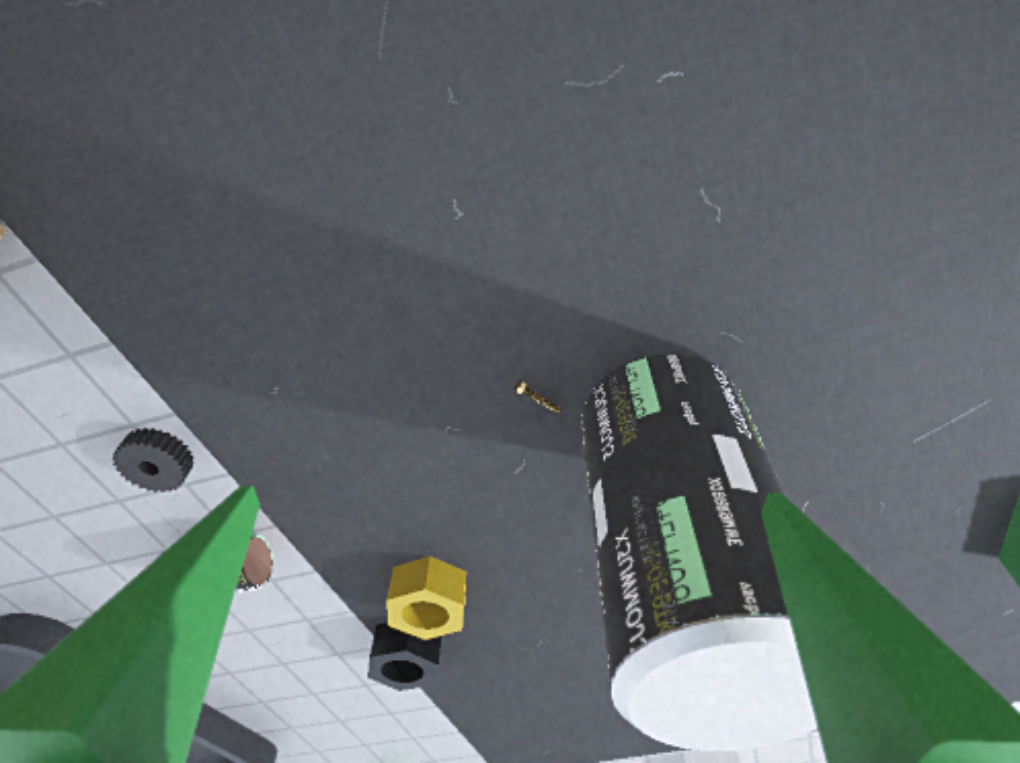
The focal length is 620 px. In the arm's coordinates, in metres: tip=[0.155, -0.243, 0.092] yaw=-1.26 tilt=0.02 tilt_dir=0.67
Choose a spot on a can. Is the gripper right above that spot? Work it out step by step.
Can: at (688, 560)
Where the gripper would land: (517, 255)
Gap right in the image ≈ 0.048 m
Gap up in the image ≈ -0.042 m
Image right, in the arm's axes = (cos(yaw), sin(yaw)) = (cos(-1.26), sin(-1.26)) = (0.306, -0.952)
Image up, in the arm's axes = (-sin(yaw), cos(yaw)) = (0.952, 0.306)
Move = gap right · image right + gap up · image up = 0.048 · (0.306, -0.952) + (-0.042) · (0.952, 0.306) = (-0.025, -0.059) m
New position = tip + move = (0.155, -0.243) + (-0.025, -0.059) = (0.130, -0.302) m
Distance to move = √((-0.025)² + (-0.059)²) = 0.064 m
Lined up (within 0.02 m)? 0.064 ≥ 0.02, so no
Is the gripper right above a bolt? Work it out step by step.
Bolt: at (536, 396)
Where the gripper would land: (517, 255)
Gap right in the image ≈ 0.009 m
Gap up in the image ≈ -0.062 m
Image right, in the arm's axes = (cos(yaw), sin(yaw)) = (cos(-1.26), sin(-1.26)) = (0.306, -0.952)
Image up, in the arm's axes = (-sin(yaw), cos(yaw)) = (0.952, 0.306)
Move = gap right · image right + gap up · image up = 0.009 · (0.306, -0.952) + (-0.062) · (0.952, 0.306) = (-0.056, -0.028) m
New position = tip + move = (0.155, -0.243) + (-0.056, -0.028) = (0.099, -0.271) m
Distance to move = √((-0.056)² + (-0.028)²) = 0.063 m
Lined up (within 0.02 m)? 0.063 ≥ 0.02, so no
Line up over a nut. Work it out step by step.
Nut: at (427, 585)
Where the gripper would land: (517, 255)
Gap right in the image ≈ -0.042 m
Gap up in the image ≈ -0.169 m
Image right, in the arm's axes = (cos(yaw), sin(yaw)) = (cos(-1.26), sin(-1.26)) = (0.306, -0.952)
Image up, in the arm's axes = (-sin(yaw), cos(yaw)) = (0.952, 0.306)
Move = gap right · image right + gap up · image up = -0.042 · (0.306, -0.952) + (-0.169) · (0.952, 0.306) = (-0.174, -0.012) m
New position = tip + move = (0.155, -0.243) + (-0.174, -0.012) = (-0.019, -0.255) m
Distance to move = √((-0.174)² + (-0.012)²) = 0.174 m
Lined up before the move (within 0.02 m)? 0.174 ≥ 0.02, so no
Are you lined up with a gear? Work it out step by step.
Gear: at (152, 460)
Where the gripper would land: (517, 255)
Gap right in the image ≈ -0.158 m
Gap up in the image ≈ -0.095 m
Image right, in the arm's axes = (cos(yaw), sin(yaw)) = (cos(-1.26), sin(-1.26)) = (0.306, -0.952)
Image up, in the arm's axes = (-sin(yaw), cos(yaw)) = (0.952, 0.306)
Move = gap right · image right + gap up · image up = -0.158 · (0.306, -0.952) + (-0.095) · (0.952, 0.306) = (-0.139, 0.121) m
New position = tip + move = (0.155, -0.243) + (-0.139, 0.121) = (0.016, -0.122) m
Distance to move = √((-0.139)² + 0.121²) = 0.184 m
Lined up (within 0.02 m)? 0.184 ≥ 0.02, so no
